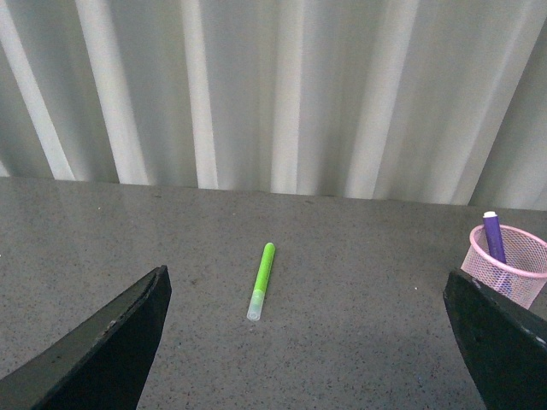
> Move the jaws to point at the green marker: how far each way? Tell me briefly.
You'd go 2.8 cm to the left and 23.3 cm down.
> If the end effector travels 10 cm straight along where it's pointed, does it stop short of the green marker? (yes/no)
yes
